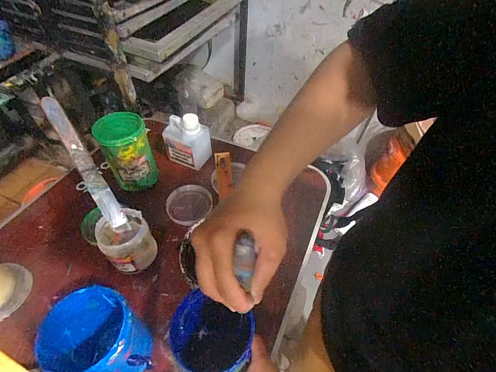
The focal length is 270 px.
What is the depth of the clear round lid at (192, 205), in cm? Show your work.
Endpoints: (165, 205), (213, 205)
Physical span: about 10.5 cm
Span in pixels = 213 - 165 = 48 px
Depth = focal length * physical span / span in pixels = 270 * 10.5 / 48 = 59.1 cm
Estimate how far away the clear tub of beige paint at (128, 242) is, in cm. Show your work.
Endpoints: (121, 208), (148, 267)
Physical span: about 11.7 cm
Span in pixels = sqrt((148 - 121)^2 + (267 - 208)^2) = 65 px
Depth = focal length * physical span / span in pixels = 270 * 11.7 / 65 = 48.6 cm
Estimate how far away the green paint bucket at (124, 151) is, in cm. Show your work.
Endpoints: (110, 113), (150, 187)
Physical span: about 18.2 cm
Span in pixels = sqrt((150 - 110)^2 + (187 - 113)^2) = 84 px
Depth = focal length * physical span / span in pixels = 270 * 18.2 / 84 = 58.5 cm
